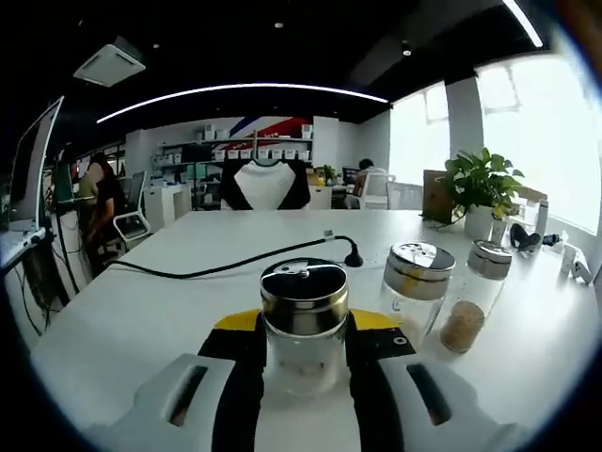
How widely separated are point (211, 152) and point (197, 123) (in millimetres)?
2023

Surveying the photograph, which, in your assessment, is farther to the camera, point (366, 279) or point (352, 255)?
point (352, 255)

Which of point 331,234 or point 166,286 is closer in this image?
point 166,286

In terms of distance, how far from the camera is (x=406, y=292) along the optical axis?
112mm

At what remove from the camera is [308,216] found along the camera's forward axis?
809 mm

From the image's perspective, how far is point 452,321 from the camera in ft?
0.503

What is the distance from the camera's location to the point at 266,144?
444.7 cm

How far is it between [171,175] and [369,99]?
202.51 inches

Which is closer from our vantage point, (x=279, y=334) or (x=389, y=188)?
(x=279, y=334)

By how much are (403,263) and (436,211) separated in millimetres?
881

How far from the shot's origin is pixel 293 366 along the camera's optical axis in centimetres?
8.9

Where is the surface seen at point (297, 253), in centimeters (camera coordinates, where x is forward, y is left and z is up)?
(42.5, 2.1, -6.5)

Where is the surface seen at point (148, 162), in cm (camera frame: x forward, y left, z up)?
(383.1, 426.7, 164.3)

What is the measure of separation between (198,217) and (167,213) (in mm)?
2514

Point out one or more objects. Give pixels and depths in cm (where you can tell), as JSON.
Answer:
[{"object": "black cable", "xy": [236, 264]}, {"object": "seasoning bottle", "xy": [304, 325], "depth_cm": 8.0}, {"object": "table", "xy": [169, 292], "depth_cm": 23.9}, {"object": "plant", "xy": [479, 178]}]

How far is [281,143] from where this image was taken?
449.8 cm

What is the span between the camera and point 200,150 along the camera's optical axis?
288.8cm

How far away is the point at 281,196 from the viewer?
0.992 metres
